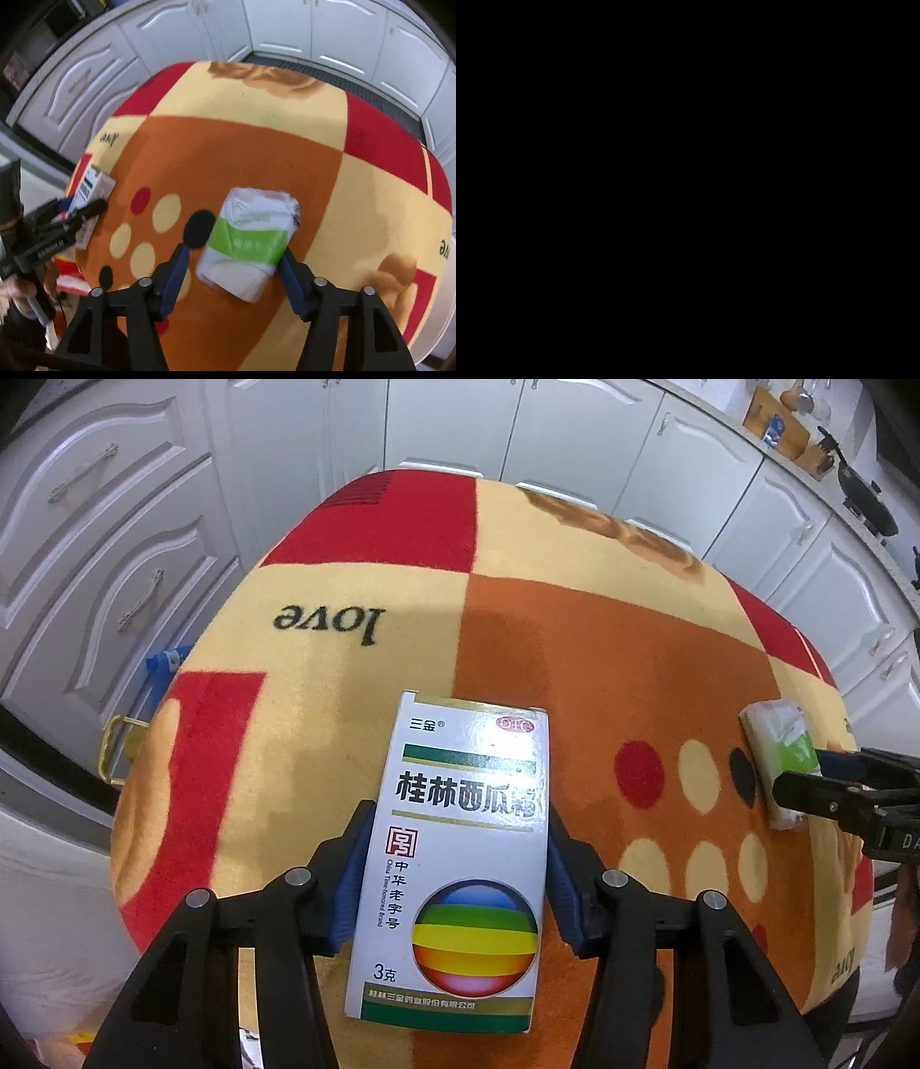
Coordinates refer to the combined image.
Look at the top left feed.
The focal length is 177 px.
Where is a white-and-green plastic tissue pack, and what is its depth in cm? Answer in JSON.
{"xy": [251, 243], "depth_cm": 10.4}
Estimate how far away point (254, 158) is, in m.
0.151
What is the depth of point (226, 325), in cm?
11.2
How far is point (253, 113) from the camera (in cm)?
16.8
